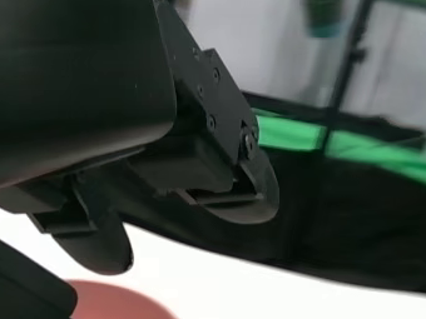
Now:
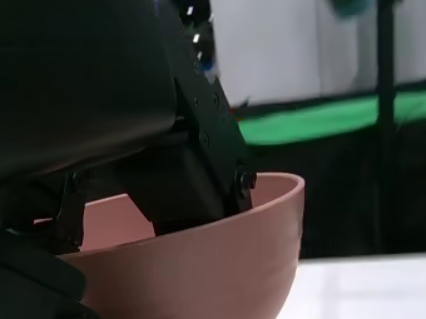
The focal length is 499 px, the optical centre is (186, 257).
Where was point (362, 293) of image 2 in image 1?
[268, 294]
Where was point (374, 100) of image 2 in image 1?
[315, 130]
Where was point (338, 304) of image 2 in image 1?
[249, 298]
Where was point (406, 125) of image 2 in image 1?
[333, 161]
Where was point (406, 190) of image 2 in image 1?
[316, 214]
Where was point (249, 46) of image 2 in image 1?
[219, 21]
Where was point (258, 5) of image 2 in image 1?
out of view
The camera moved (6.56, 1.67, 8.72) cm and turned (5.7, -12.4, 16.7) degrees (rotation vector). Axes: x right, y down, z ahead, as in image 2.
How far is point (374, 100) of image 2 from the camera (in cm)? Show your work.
Same point in image 1: (315, 130)
Lens distortion: small
Corrected for the turn = (315, 130) rotated by (-5.7, 12.4, -16.7) degrees = (394, 125)
Parallax in y = 125 - 100 = 25 px
Pixels from centre = 125 - 257 = -132 px
Depth = (focal length * move down - pixels from centre * move ahead) / parallax = (499 * 1.67 - (-132) * 8.72) / 25 = (833.33 - (-1151.04)) / 25 = 1984.37 / 25 = 79.4 cm
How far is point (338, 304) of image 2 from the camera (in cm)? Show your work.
Same point in image 1: (249, 298)
Lens distortion: small
Corrected for the turn = (249, 298) rotated by (-5.7, 12.4, -16.7) degrees = (381, 314)
Parallax in x = 381 - 338 = 43 px
Pixels from centre = 381 - 186 = 195 px
Depth = (focal length * move right - pixels from centre * move ahead) / parallax = (499 * 6.56 - 195 * 8.72) / 43 = (3273.44 - 1700.4) / 43 = 1573.04 / 43 = 36.6 cm
